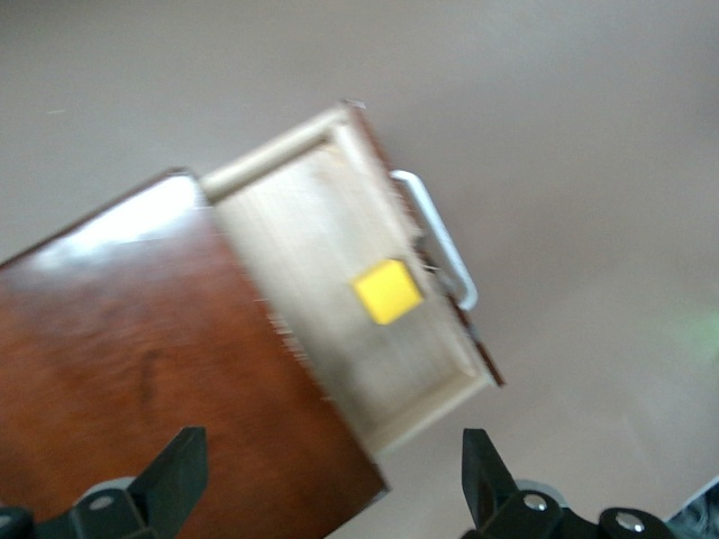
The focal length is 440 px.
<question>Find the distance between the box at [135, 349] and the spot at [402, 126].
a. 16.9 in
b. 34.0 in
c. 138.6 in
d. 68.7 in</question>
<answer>a. 16.9 in</answer>
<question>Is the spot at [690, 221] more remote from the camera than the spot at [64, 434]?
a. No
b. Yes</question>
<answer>b. Yes</answer>
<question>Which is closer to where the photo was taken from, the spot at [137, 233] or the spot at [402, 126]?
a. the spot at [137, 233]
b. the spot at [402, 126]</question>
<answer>a. the spot at [137, 233]</answer>
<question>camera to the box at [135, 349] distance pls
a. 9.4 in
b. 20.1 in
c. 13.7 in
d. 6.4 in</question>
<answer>c. 13.7 in</answer>
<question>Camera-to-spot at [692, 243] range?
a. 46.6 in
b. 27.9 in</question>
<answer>b. 27.9 in</answer>
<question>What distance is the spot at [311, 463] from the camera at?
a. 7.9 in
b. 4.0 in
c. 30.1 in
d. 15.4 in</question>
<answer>d. 15.4 in</answer>
